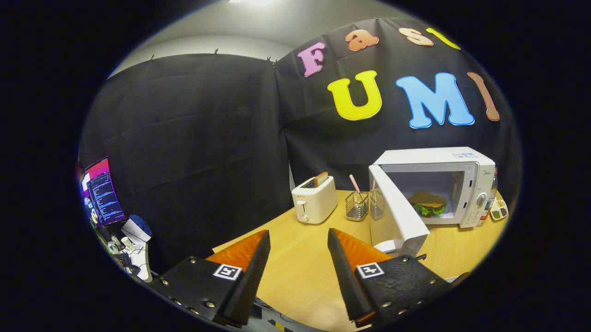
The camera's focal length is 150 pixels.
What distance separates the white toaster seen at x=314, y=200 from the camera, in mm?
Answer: 515 mm
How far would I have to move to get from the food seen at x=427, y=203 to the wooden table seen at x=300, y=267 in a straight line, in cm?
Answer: 44.1 cm
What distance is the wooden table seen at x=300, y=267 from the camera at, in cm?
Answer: 33.5 cm
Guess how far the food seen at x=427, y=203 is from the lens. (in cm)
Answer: 33.8 cm
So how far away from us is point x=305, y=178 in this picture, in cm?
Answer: 106.0 cm
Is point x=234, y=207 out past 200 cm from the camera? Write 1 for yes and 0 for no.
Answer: 0
